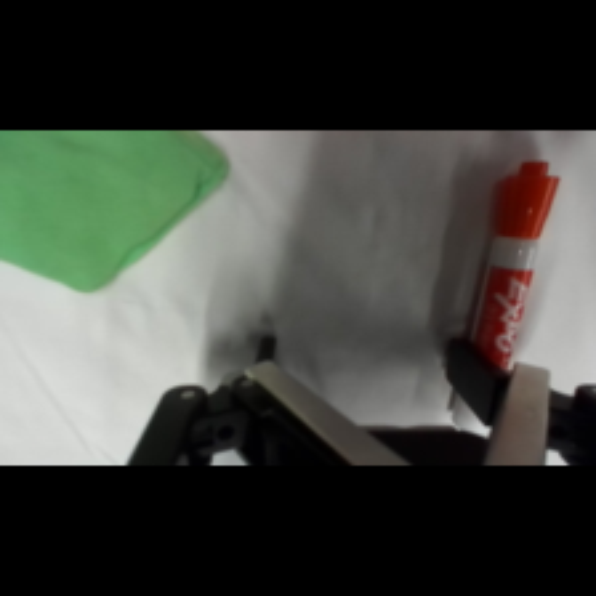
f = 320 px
pixel of the red pen:
(x=514, y=267)
